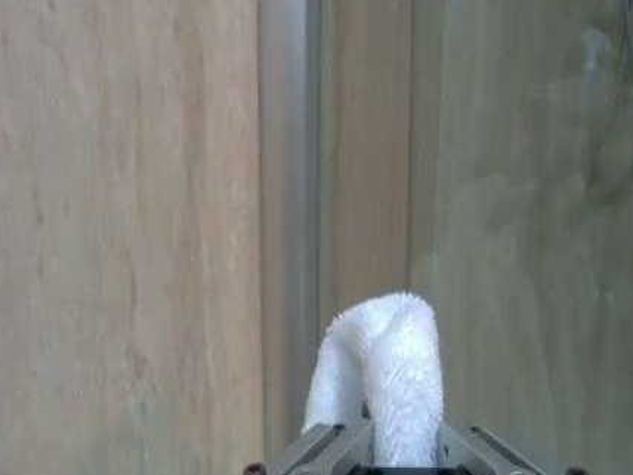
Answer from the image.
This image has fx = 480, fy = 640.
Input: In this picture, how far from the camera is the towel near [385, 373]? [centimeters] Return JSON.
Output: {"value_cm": 18.6}
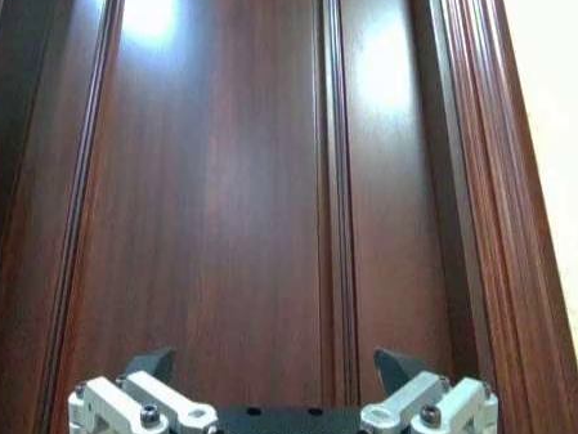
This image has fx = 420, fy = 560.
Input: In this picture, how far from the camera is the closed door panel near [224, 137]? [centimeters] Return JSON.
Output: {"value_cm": 62.6}
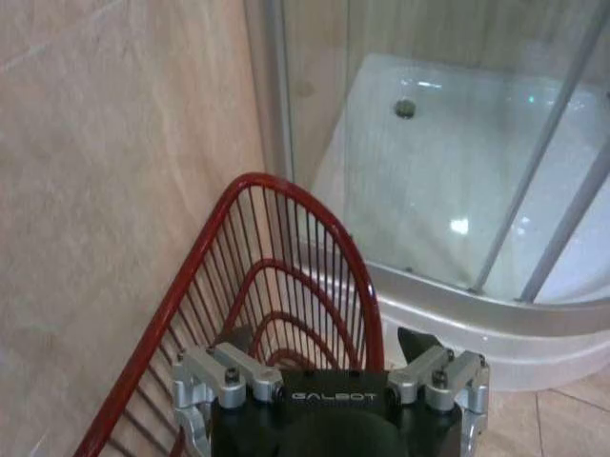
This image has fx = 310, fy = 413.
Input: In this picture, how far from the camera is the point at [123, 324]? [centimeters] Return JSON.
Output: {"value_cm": 27.7}
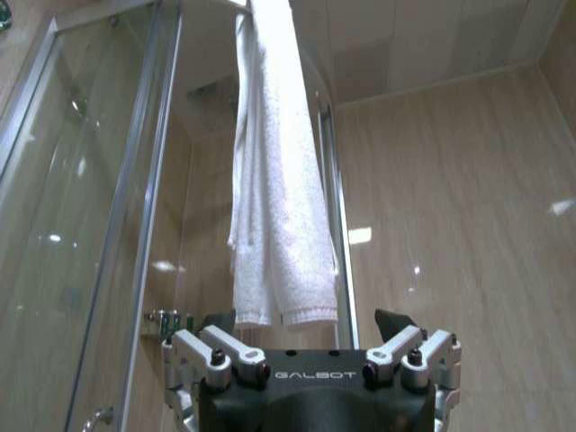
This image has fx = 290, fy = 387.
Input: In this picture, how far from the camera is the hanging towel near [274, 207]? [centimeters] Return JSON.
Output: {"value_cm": 53.3}
